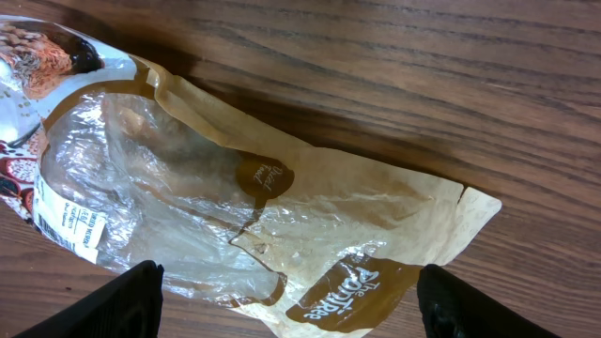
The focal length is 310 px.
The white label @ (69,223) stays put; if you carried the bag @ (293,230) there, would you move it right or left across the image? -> Left.
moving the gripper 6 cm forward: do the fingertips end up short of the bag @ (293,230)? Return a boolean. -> False
